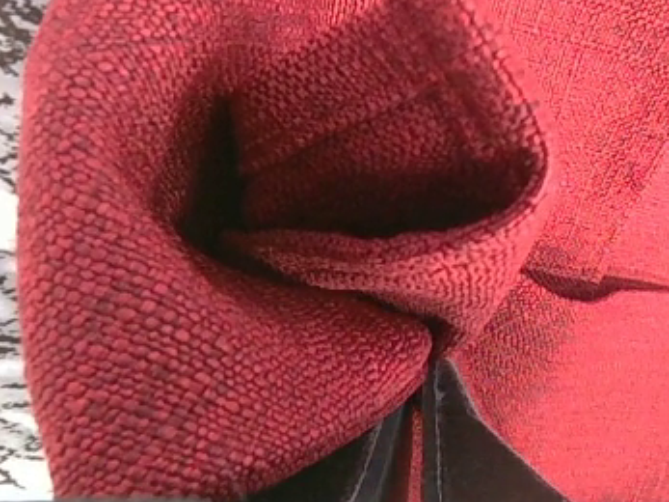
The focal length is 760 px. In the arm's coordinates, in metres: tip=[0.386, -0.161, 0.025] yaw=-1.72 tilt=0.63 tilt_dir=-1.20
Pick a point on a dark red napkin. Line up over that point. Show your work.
Dark red napkin: pixel (608, 107)
Where the gripper would land: (396, 352)
Offset right in the image ≈ 0.048 m
Offset up in the image ≈ 0.045 m
Image right, in the arm's axes = (cos(yaw), sin(yaw)) = (cos(-1.72), sin(-1.72)) = (-0.149, -0.989)
Image up, in the arm's axes = (-sin(yaw), cos(yaw)) = (0.989, -0.149)
Move = offset right × image right + offset up × image up = 0.048 × (-0.149, -0.989) + 0.045 × (0.989, -0.149) = (0.037, -0.054) m
Goal = tip + move = (0.386, -0.161) + (0.037, -0.054) = (0.423, -0.215) m
Length of the move = √(0.037² + (-0.054)²) = 0.065 m
Lined up to begin with (within 0.02 m)? 0.065 ≥ 0.02, so no
